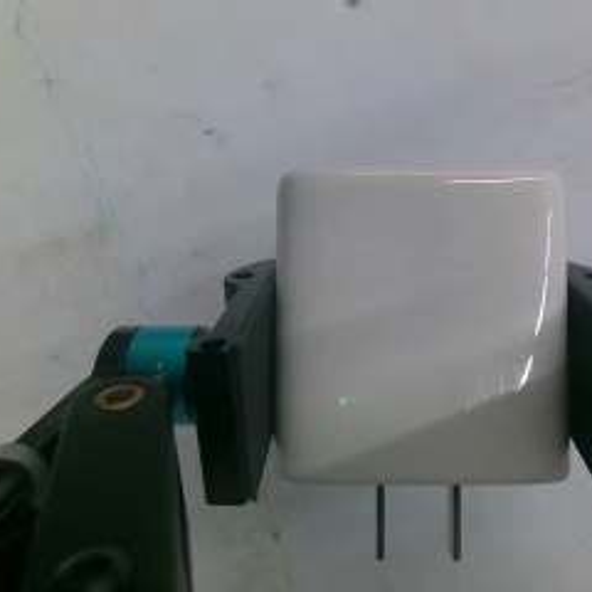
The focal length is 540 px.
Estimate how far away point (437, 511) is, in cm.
13.4
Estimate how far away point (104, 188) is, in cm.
15.0
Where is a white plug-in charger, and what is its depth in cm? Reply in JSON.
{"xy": [420, 255], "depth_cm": 8.9}
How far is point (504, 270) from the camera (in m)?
0.089
